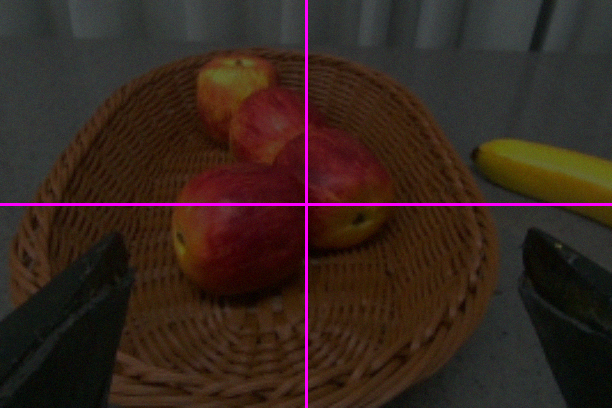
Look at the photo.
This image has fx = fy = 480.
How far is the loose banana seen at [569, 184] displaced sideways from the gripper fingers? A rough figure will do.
20 cm to the right
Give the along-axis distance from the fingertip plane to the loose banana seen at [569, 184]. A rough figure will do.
approximately 19 cm
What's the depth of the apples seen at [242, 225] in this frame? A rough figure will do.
approximately 23 cm
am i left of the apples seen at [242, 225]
nope
